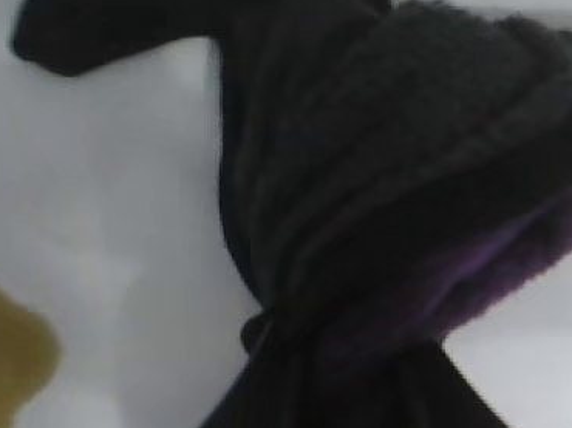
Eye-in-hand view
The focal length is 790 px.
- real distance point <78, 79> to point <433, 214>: 9 cm
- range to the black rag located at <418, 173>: 10 cm
